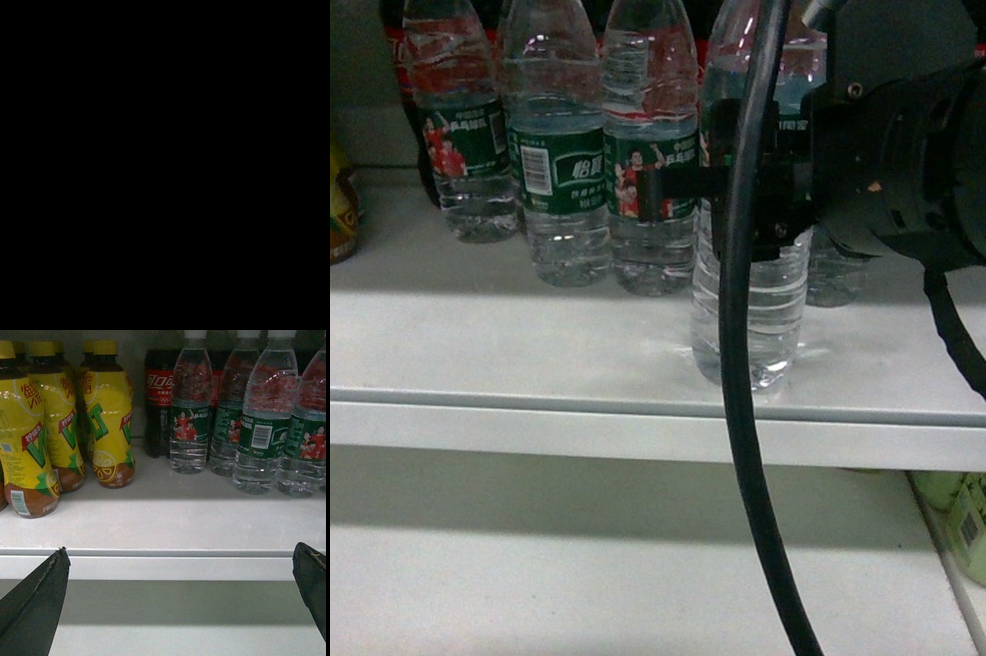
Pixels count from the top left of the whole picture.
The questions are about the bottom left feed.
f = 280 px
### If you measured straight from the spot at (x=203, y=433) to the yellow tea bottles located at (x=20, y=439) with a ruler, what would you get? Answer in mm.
274 mm.

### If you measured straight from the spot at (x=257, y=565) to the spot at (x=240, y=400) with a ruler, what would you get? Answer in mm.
241 mm.

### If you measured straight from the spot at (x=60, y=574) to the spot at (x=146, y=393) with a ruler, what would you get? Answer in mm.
450 mm.

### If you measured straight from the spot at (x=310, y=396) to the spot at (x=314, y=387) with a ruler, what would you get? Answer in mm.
12 mm.

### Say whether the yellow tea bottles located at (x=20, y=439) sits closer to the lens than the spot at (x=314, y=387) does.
Yes.

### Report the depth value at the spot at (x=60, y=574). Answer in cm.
8.9 cm.

